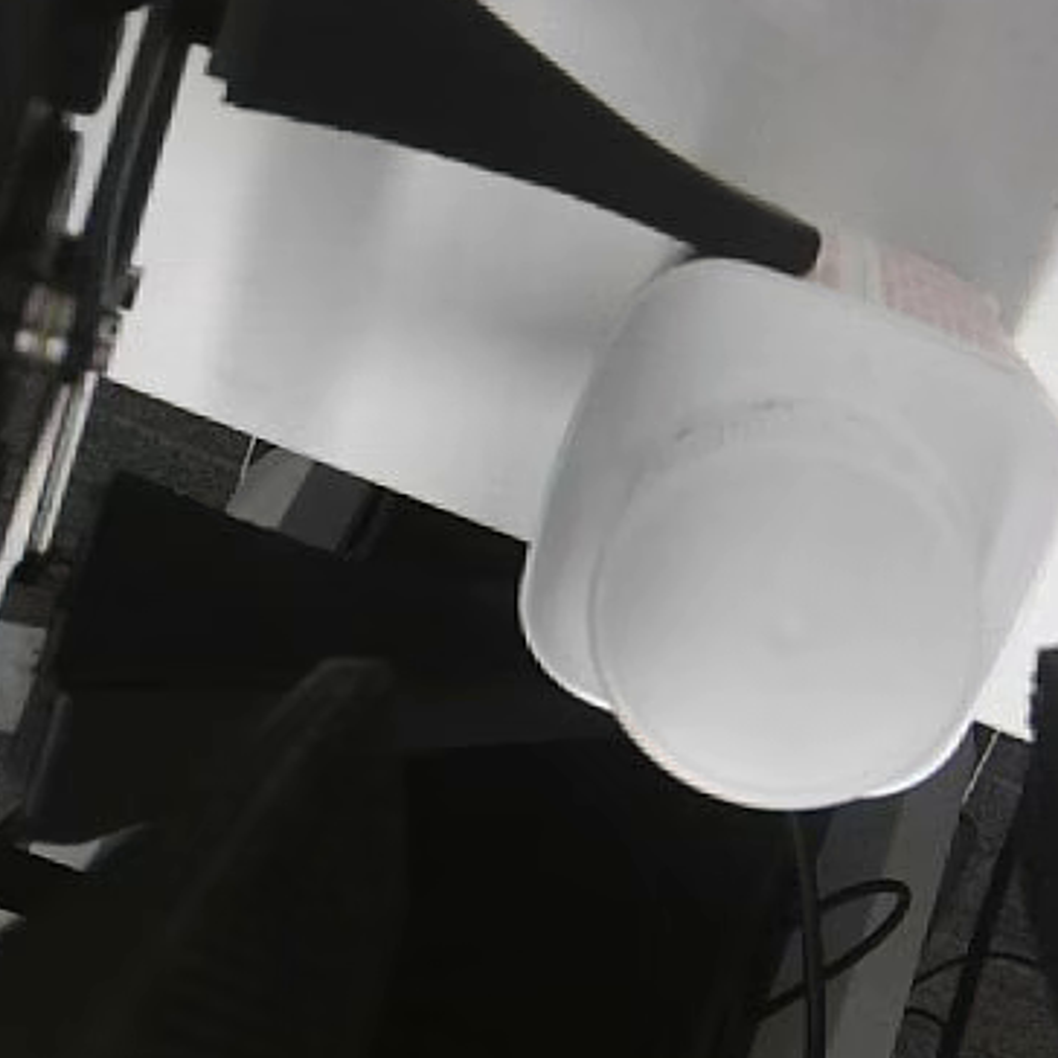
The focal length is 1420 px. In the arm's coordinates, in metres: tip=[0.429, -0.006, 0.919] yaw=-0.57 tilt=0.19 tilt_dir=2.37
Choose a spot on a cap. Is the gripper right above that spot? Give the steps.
Cap: at (794, 585)
Spot straight below the gripper: (752, 637)
Offset right in the image ~ 0.004 m
Offset up in the image ~ 0.005 m
Image right, in the arm's axes = (cos(yaw), sin(yaw)) = (cos(-0.57), sin(-0.57)) = (0.842, -0.540)
Image up, in the arm's axes = (-sin(yaw), cos(yaw)) = (0.540, 0.842)
Move = offset right * image right + offset up * image up = 0.004 * (0.842, -0.540) + 0.005 * (0.540, 0.842) = (0.006, 0.002) m
Goal = tip + move = (0.429, -0.006) + (0.006, 0.002) = (0.435, -0.004) m
Distance to move = sqrt(0.006**2 + 0.002**2) = 0.006 m
Lined up (within 0.02 m)? 0.006 < 0.02, so yes
